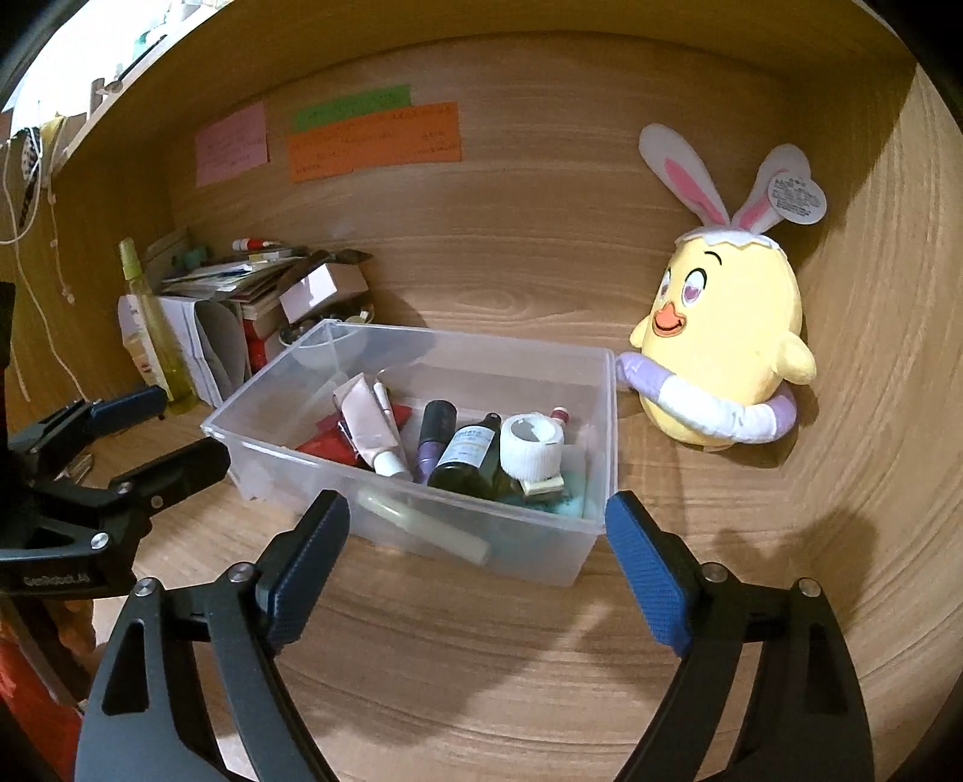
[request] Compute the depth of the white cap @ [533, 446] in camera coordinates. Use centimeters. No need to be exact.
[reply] 21
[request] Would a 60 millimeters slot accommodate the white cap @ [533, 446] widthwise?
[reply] yes
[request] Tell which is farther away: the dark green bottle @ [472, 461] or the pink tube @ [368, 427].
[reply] pink tube
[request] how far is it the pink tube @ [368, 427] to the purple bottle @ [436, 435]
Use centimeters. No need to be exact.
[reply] 5
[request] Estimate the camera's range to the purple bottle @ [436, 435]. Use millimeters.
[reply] 266
